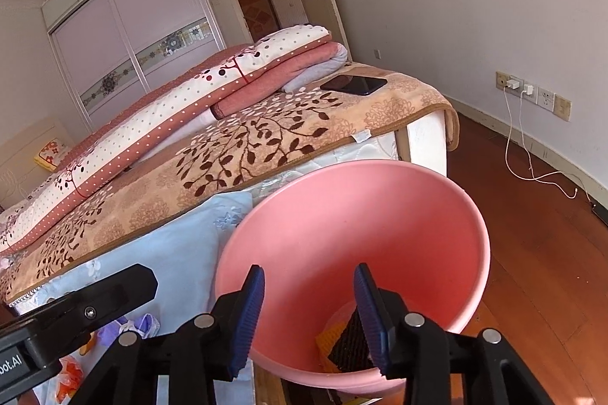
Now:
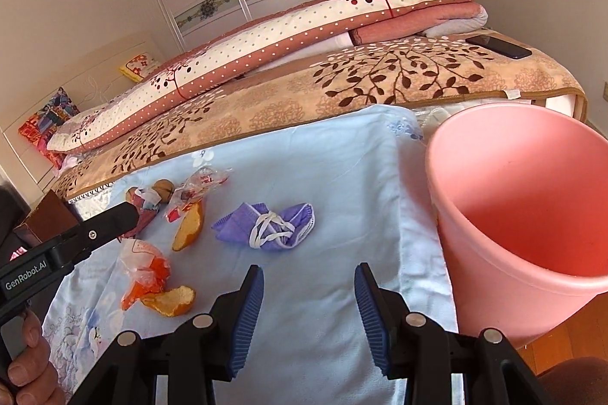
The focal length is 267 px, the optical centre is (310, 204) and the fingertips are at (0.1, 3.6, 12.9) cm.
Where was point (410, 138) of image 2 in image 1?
[234, 229]
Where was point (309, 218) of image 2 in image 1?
[150, 325]
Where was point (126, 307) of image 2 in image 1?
[60, 401]
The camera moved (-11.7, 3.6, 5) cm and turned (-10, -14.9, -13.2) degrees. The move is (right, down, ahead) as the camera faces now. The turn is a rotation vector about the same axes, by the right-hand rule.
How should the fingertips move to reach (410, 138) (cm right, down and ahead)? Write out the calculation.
Match in image 1: (234, 229)
Lens distortion: too large to triangulate
Depth: about 27.4 cm
Right of the camera: about 11.1 cm
Down from the camera: about -7.3 cm
From the fingertips = (right, down, depth) - fingertips = (11.1, -7.3, 27.4) - (0.1, 3.6, 12.9) = (11.0, -10.9, 14.5) cm
Would the fingertips close on that exact spot? no
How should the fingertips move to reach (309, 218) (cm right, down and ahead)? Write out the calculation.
Match in image 1: (150, 325)
Lens distortion: too large to triangulate
Depth: about 21.6 cm
Right of the camera = (x - centre x) * depth / focal length = (309 - 310) * 21.6 / 267 = -0.1 cm
Down from the camera = (y - centre y) * depth / focal length = (218 - 204) * 21.6 / 267 = 1.1 cm
From the fingertips = (right, down, depth) - fingertips = (-0.1, 1.1, 21.6) - (0.1, 3.6, 12.9) = (-0.2, -2.5, 8.7) cm
Would the fingertips close on that exact spot? no
